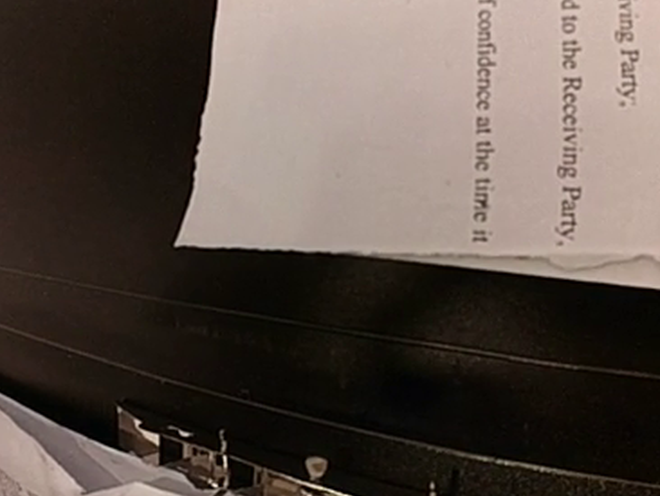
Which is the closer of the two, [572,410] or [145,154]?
[572,410]

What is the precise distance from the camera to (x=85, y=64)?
0.520ft

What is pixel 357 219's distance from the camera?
0.12 meters

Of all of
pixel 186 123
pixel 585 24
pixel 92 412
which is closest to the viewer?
pixel 585 24

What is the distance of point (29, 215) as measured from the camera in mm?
175

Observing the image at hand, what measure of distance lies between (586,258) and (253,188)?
69 millimetres

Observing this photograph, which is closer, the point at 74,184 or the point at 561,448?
the point at 561,448

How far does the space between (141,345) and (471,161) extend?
93 mm

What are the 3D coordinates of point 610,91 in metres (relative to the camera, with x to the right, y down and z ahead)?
(0.046, -0.026, 0.092)

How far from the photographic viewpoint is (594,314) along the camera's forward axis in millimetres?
94

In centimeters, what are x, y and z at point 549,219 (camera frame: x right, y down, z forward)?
(3.6, -0.5, 9.8)

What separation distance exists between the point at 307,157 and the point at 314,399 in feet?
0.16

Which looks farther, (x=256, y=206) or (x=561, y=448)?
(x=256, y=206)

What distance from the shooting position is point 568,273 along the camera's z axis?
0.317ft

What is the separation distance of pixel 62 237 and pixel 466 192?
117mm

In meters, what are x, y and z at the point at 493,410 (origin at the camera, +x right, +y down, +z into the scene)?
(0.028, 0.028, 0.102)

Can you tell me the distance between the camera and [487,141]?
10.3cm

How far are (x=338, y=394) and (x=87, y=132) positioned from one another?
9.9 centimetres

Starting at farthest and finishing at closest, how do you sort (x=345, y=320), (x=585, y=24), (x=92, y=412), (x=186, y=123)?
(x=92, y=412) > (x=186, y=123) > (x=345, y=320) > (x=585, y=24)

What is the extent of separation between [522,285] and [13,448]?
0.532 feet

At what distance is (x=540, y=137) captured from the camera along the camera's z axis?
0.324 feet

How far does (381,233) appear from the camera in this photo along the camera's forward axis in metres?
0.11

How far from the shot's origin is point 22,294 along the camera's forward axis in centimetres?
17.9
